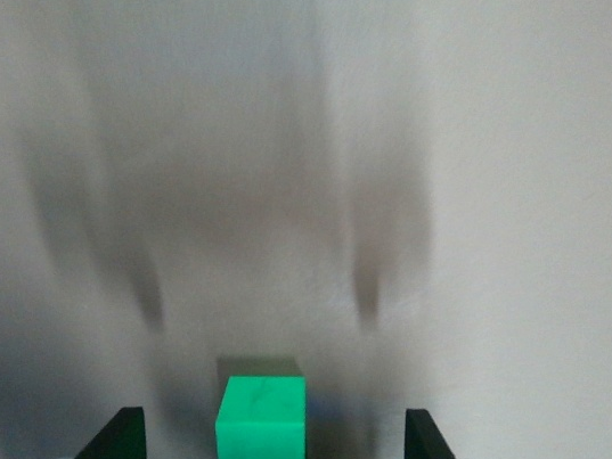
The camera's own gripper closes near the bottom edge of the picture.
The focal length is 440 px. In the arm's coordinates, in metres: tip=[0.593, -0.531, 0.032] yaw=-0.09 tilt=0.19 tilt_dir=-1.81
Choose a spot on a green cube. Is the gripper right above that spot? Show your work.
Green cube: pixel (261, 418)
Where the gripper would land: (276, 437)
Gap right in the image ≈ -0.004 m
Gap up in the image ≈ 0.018 m
Image right, in the arm's axes = (cos(yaw), sin(yaw)) = (cos(-0.09), sin(-0.09)) = (0.996, -0.090)
Image up, in the arm's axes = (-sin(yaw), cos(yaw)) = (0.090, 0.996)
Move = gap right × image right + gap up × image up = -0.004 × (0.996, -0.090) + 0.018 × (0.090, 0.996) = (-0.002, 0.018) m
New position = tip + move = (0.593, -0.531) + (-0.002, 0.018) = (0.591, -0.513) m
Length of the move = √((-0.002)² + 0.018²) = 0.018 m
Lined up (within 0.02 m)? 0.018 < 0.02, so yes
